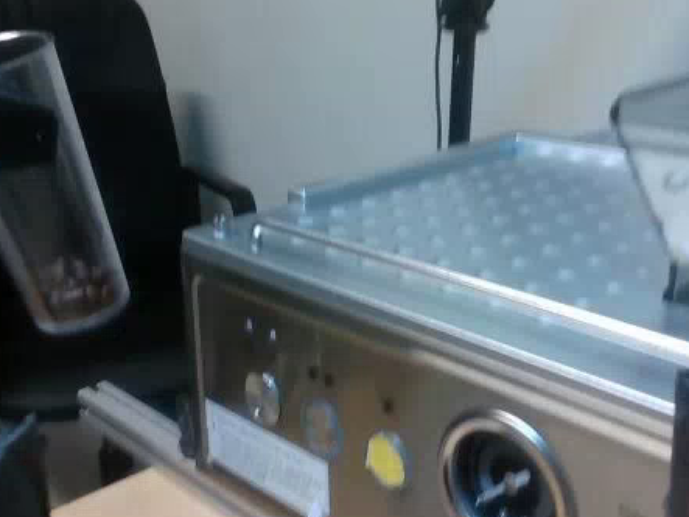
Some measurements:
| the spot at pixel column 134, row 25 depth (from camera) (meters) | 1.69 |
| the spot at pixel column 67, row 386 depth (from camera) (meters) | 1.48 |
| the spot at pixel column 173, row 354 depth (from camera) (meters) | 1.56 |
